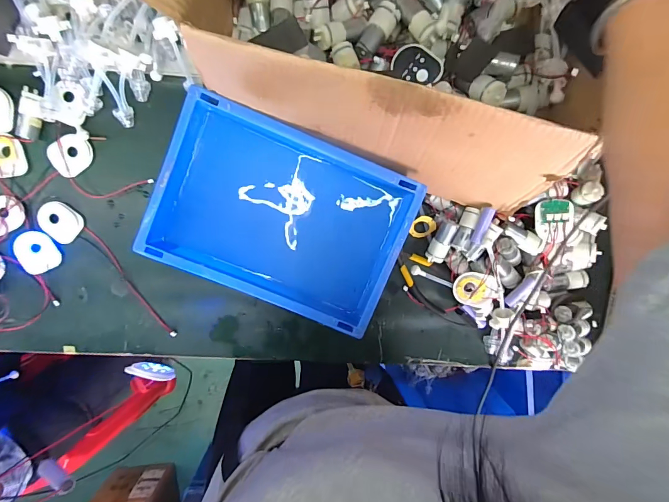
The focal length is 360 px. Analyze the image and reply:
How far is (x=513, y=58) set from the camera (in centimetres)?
40.1

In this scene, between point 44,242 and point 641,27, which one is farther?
point 44,242

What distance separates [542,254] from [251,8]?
501 millimetres

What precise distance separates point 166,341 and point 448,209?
0.464 meters

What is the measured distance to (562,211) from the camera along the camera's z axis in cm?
49.1

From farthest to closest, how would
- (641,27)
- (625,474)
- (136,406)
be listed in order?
(136,406) > (641,27) > (625,474)

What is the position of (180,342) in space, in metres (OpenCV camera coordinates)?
(-0.236, 0.141, 0.554)

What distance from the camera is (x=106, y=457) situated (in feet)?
4.372

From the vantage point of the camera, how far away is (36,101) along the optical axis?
0.479 meters

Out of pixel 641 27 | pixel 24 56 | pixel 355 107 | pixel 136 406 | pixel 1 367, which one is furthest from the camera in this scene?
pixel 136 406

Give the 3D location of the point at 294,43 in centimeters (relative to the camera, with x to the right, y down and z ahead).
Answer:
(-4.2, -21.9, 38.0)

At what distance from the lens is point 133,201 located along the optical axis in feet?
1.742

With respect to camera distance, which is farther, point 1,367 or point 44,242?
point 1,367

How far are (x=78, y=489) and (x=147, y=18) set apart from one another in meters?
2.148

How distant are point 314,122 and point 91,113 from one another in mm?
325

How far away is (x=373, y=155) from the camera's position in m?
0.452

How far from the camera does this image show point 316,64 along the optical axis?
1.106 ft

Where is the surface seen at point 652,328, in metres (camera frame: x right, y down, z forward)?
(0.161, 0.039, 0.182)

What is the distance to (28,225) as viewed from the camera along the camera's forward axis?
52.7 centimetres

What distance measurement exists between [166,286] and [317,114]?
0.347 m

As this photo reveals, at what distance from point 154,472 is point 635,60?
1.815 m

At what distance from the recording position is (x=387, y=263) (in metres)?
0.467

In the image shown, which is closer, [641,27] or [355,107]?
[641,27]
